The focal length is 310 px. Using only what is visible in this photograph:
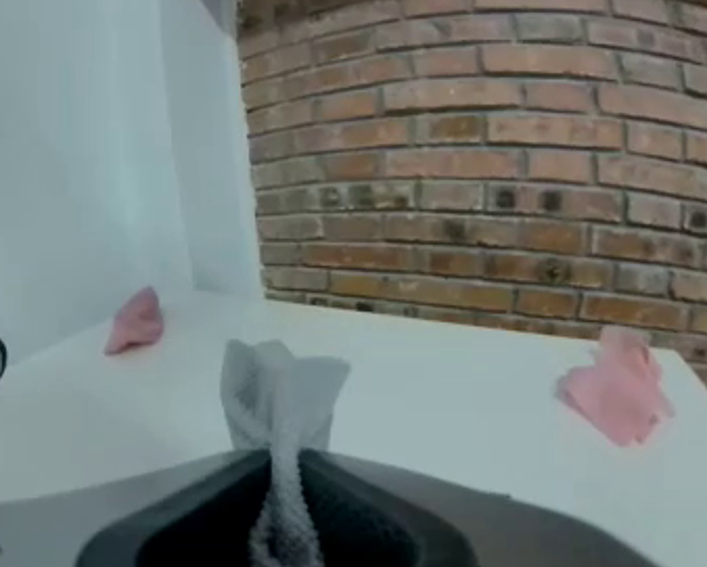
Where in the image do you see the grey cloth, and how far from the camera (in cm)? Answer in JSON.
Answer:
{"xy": [277, 455], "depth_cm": 9.3}

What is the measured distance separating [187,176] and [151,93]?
0.556 ft

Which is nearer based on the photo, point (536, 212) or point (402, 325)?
point (402, 325)

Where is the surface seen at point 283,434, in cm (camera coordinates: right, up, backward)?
(-2.2, -5.2, -9.9)

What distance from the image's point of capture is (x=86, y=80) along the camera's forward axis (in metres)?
0.40

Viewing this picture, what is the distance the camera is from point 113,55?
42.8 centimetres

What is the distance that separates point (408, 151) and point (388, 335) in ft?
1.15

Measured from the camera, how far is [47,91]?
0.33m

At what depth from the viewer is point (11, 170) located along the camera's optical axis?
0.982 ft

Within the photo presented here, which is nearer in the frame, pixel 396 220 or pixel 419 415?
pixel 419 415

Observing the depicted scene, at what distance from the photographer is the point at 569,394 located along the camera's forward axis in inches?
9.95

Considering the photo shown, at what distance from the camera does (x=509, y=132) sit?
1.622ft

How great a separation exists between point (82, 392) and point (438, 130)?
63.8 centimetres

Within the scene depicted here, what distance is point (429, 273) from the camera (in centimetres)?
60.5

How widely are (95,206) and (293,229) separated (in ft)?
1.32

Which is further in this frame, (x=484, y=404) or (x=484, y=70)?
(x=484, y=70)

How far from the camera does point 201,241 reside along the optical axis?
55.4 cm

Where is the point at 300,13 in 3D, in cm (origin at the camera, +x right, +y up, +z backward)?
(-8.1, 54.0, -51.6)
